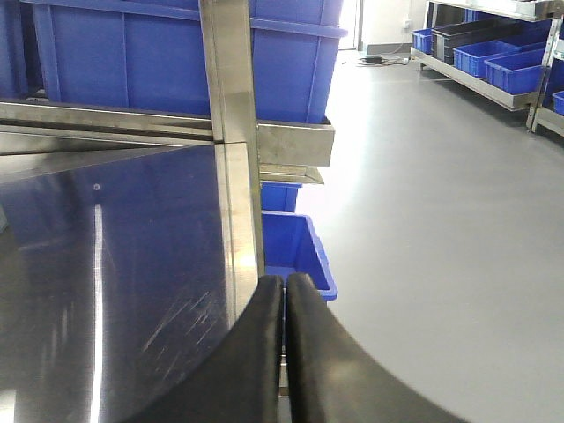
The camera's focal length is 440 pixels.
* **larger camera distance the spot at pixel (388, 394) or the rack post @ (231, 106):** The rack post @ (231, 106).
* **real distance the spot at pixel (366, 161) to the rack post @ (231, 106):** 1.96 m.
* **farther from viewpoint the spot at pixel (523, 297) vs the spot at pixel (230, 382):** The spot at pixel (523, 297).
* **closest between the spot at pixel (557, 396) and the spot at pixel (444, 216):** The spot at pixel (557, 396).
